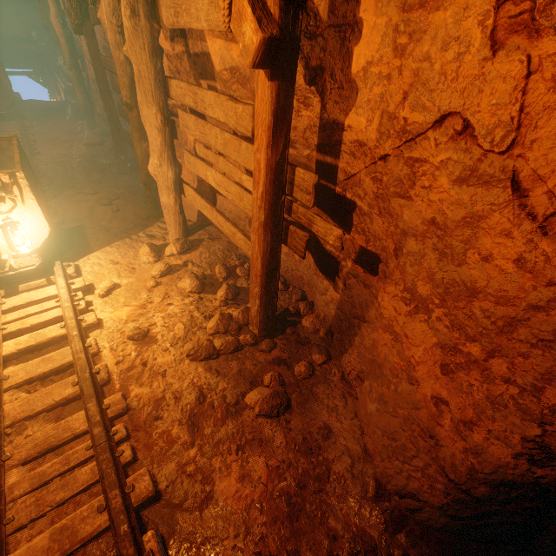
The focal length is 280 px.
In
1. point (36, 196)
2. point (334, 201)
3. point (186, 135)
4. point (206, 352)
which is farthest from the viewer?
point (186, 135)

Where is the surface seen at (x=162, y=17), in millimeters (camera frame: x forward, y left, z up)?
(3064, 1269, 2868)

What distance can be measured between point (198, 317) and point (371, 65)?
2990 millimetres

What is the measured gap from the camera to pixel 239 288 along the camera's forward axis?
4172mm

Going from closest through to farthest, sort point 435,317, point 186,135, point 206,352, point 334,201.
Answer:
point 435,317 → point 334,201 → point 206,352 → point 186,135

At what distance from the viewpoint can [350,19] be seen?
6.06 feet

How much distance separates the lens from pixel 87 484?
212 cm

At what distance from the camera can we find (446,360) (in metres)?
1.93

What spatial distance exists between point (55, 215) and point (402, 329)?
6.12 metres

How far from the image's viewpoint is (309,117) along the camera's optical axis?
2482 mm

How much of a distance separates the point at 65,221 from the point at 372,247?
554 cm

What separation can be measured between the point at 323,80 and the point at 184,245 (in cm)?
313

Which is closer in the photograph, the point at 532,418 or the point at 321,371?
the point at 532,418

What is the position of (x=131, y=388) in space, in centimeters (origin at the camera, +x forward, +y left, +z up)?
(278, 146, -111)

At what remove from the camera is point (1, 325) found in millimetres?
3141

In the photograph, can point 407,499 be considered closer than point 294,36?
No

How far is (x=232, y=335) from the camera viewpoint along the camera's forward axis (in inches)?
124

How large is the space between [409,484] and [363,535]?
0.49 meters

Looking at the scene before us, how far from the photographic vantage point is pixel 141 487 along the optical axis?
2.12 meters

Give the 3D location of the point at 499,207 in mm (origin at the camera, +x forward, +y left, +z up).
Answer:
(1489, -1184, 379)

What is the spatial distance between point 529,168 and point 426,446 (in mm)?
1846

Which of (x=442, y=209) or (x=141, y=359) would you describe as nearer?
(x=442, y=209)

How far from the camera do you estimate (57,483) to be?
2109mm
